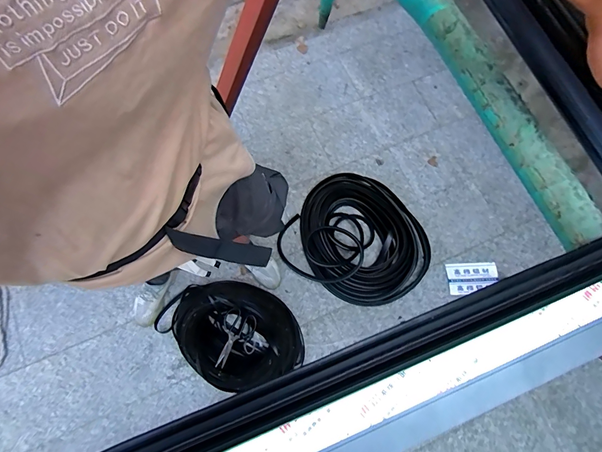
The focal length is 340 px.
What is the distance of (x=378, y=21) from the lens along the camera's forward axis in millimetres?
1785

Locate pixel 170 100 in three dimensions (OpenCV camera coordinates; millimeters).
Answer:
(-107, -104, 282)

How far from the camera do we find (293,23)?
1796 millimetres

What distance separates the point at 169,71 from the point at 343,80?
5.179 ft

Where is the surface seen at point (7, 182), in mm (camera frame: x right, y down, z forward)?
(-207, -31, 242)

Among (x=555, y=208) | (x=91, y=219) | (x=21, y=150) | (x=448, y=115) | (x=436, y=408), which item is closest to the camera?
(x=21, y=150)

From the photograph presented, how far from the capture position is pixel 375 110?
1655mm

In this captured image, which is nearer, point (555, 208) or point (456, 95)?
point (555, 208)

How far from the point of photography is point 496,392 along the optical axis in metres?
0.259

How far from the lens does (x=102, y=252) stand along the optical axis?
0.347 meters

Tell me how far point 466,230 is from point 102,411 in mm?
1668

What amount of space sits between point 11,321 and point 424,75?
2.162 metres

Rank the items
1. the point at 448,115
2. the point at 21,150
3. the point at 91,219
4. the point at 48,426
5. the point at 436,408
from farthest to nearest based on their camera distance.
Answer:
the point at 448,115
the point at 48,426
the point at 91,219
the point at 436,408
the point at 21,150

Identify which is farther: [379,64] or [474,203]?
[379,64]

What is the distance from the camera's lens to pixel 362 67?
66.64 inches

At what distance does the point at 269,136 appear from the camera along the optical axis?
161.6cm

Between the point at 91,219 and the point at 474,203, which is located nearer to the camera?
the point at 91,219

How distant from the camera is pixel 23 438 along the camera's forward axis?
1.272 meters

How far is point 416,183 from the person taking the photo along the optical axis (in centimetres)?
155.7

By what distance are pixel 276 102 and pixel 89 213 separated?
1476 mm

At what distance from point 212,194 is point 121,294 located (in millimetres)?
1131

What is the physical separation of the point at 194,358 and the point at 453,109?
5.262 feet

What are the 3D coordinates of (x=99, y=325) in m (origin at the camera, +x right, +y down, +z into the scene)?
(-0.819, 0.404, 1.380)
